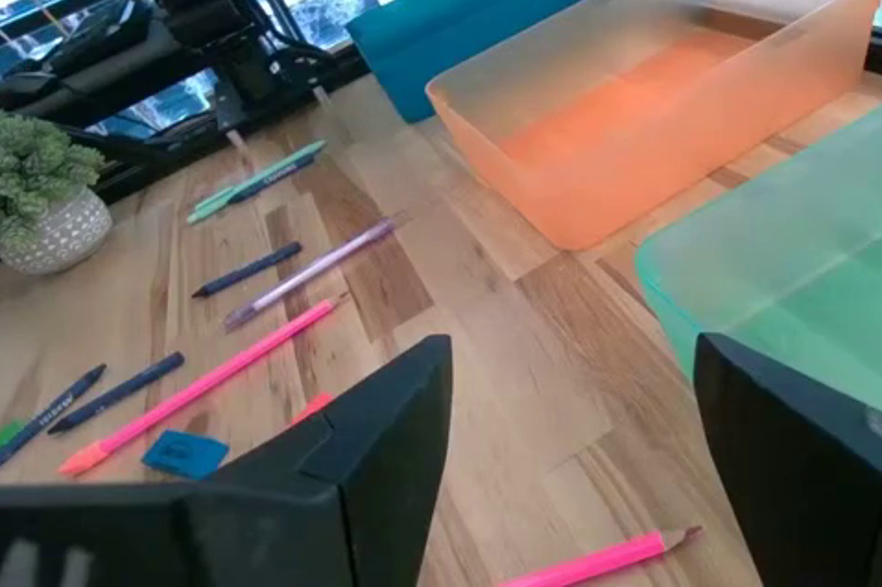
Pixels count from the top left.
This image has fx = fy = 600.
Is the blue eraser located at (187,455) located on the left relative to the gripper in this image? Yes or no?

Yes.

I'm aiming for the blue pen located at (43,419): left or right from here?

Left.

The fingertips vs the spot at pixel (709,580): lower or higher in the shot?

Higher.

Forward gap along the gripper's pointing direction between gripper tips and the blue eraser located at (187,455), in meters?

0.165 m.

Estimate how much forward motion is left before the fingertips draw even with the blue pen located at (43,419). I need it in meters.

0.229 m.

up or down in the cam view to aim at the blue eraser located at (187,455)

Down.

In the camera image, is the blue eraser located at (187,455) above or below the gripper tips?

Below.

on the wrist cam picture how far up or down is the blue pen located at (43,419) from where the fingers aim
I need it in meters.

Down: 0.181 m.

